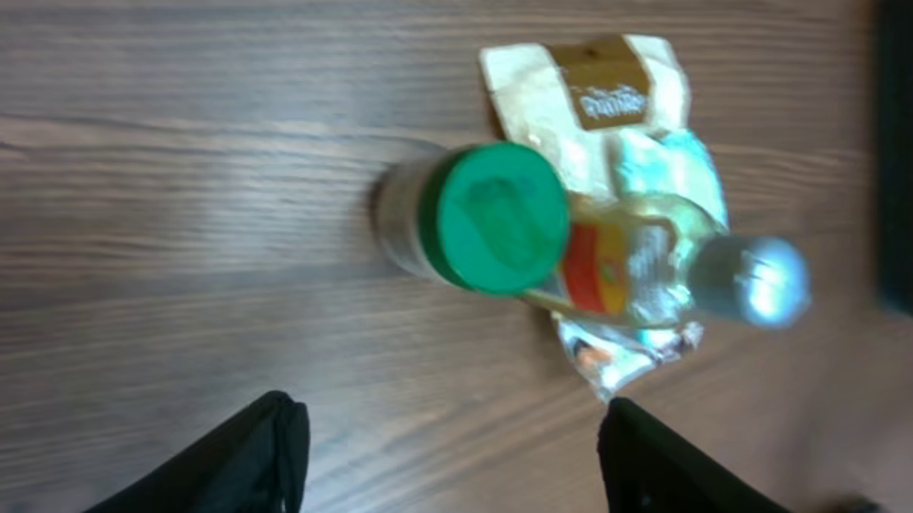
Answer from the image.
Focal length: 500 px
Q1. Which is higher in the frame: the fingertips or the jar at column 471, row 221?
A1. the jar at column 471, row 221

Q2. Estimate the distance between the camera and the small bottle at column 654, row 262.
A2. 7.6 inches

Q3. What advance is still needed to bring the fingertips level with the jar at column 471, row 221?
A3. 4.6 inches

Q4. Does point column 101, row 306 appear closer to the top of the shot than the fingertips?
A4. yes

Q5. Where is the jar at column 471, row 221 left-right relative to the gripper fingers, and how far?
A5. right 0.4 inches

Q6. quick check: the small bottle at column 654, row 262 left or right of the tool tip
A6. right

